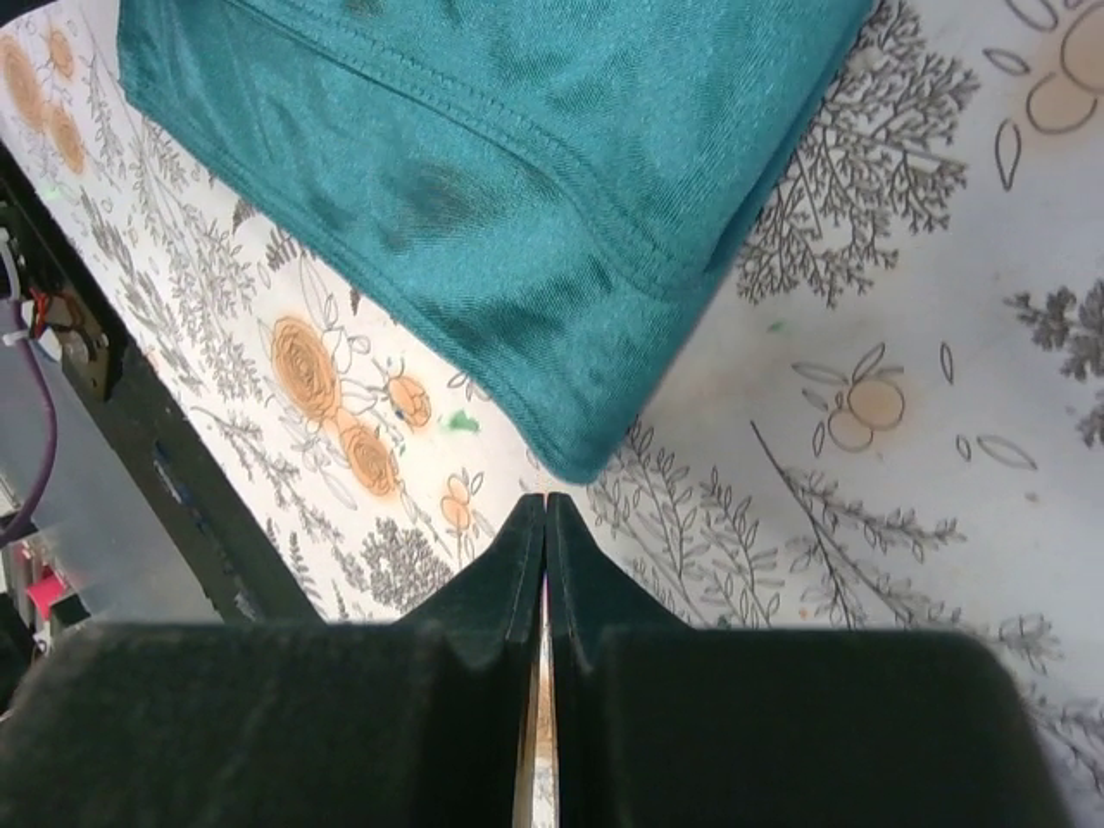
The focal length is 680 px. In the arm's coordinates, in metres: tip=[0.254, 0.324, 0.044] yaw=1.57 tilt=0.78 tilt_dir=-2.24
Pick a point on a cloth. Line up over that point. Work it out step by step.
Cloth: pixel (539, 176)
Spot straight below the gripper: (611, 465)
Error right in the image ≈ -0.018 m
Error up in the image ≈ 0.067 m
Image right, in the arm's axes = (cos(yaw), sin(yaw)) = (cos(1.57), sin(1.57)) = (0.001, 1.000)
Image up, in the arm's axes = (-sin(yaw), cos(yaw)) = (-1.000, 0.001)
Move = error right × image right + error up × image up = -0.018 × (0.001, 1.000) + 0.067 × (-1.000, 0.001) = (-0.067, -0.018) m
Target = tip + move = (0.254, 0.324) + (-0.067, -0.018) = (0.187, 0.306) m
Distance to move = √((-0.067)² + (-0.018)²) = 0.069 m
Already lined up (within 0.02 m)? 0.069 ≥ 0.02, so no
